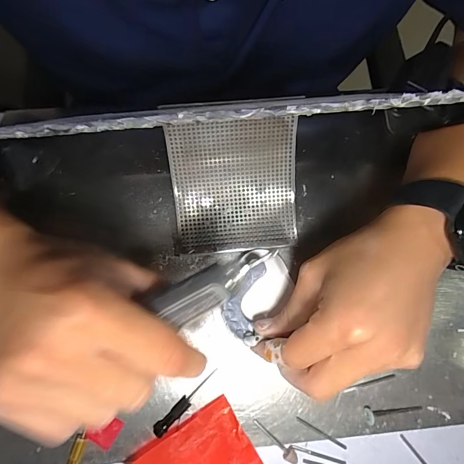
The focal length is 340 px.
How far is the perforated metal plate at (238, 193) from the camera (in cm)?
27.0
